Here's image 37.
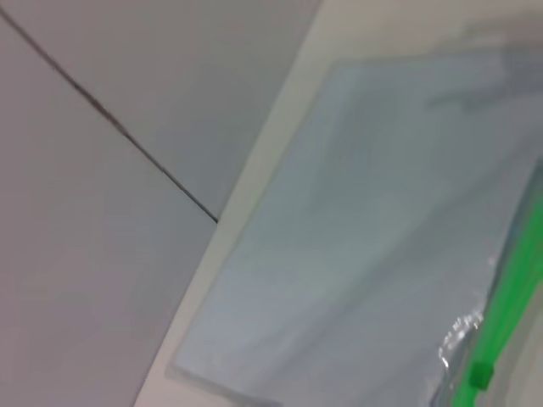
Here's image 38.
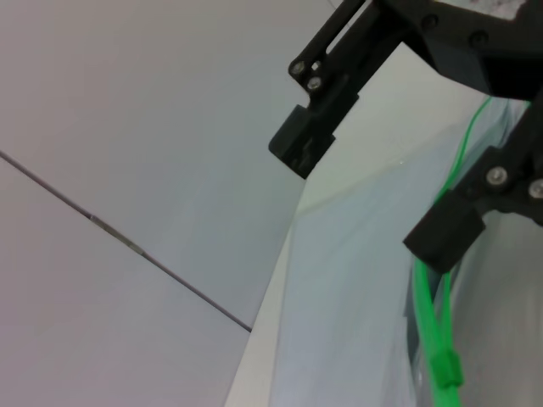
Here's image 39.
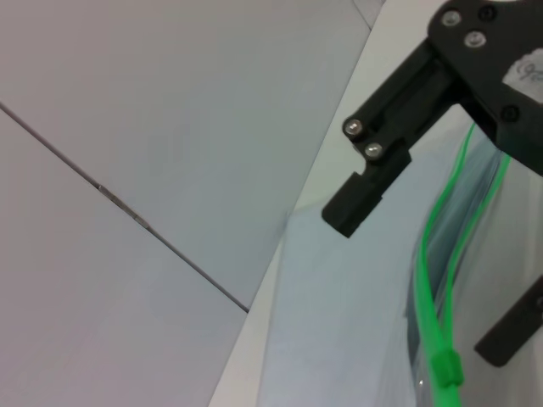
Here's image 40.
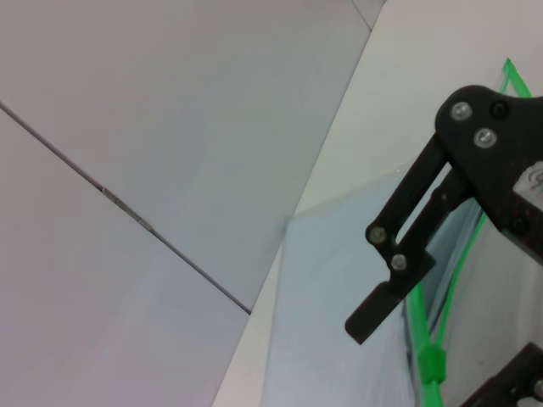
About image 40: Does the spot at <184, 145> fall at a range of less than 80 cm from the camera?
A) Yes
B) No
A
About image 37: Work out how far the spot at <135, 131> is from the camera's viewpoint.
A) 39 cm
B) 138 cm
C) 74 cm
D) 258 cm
A
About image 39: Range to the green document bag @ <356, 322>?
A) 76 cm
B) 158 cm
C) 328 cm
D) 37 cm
D
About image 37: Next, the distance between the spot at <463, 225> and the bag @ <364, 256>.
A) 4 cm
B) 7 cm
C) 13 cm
B
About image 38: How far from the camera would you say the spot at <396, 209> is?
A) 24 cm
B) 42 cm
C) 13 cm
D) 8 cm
B
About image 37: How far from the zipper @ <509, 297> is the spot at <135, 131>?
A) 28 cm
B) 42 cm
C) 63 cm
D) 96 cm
A
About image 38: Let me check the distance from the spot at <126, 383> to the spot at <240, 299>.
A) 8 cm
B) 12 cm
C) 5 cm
B
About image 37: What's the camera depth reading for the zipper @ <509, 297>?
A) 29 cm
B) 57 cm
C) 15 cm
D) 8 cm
A
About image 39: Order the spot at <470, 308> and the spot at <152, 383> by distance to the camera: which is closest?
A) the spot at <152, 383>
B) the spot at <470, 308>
B
